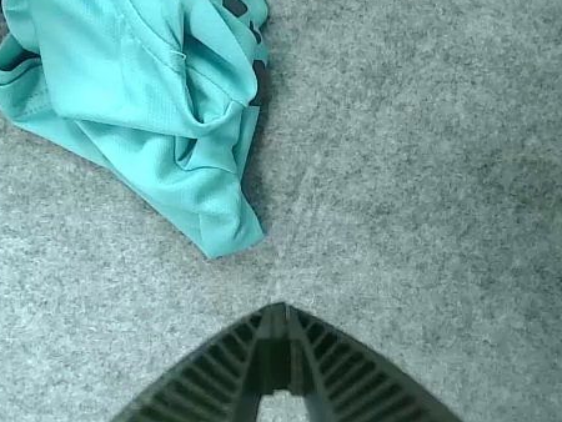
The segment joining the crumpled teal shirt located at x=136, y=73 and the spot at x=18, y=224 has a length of 0.10 meters.
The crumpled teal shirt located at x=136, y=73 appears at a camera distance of 0.24 meters.
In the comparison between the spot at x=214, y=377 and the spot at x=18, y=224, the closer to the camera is the spot at x=214, y=377.
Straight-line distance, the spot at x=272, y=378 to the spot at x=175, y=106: 0.14 meters.
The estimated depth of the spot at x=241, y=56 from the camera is 0.23 meters.
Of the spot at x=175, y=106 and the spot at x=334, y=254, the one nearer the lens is the spot at x=175, y=106.
